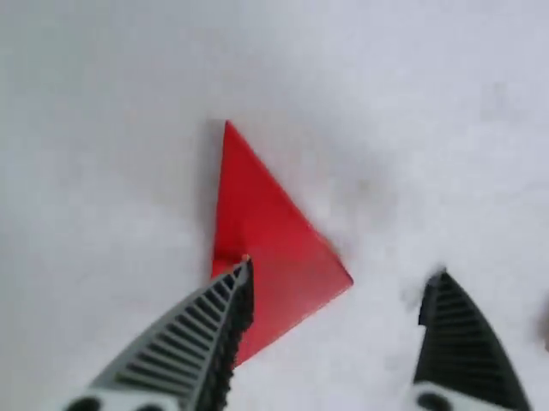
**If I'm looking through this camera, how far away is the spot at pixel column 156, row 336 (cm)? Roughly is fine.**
9 cm

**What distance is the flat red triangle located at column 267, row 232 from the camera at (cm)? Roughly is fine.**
13 cm

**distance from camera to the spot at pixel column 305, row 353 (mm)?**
149 mm

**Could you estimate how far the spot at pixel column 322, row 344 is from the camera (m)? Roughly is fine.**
0.15 m

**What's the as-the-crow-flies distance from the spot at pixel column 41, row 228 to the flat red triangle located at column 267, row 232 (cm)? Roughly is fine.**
8 cm

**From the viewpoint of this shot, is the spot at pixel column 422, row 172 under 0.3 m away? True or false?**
true

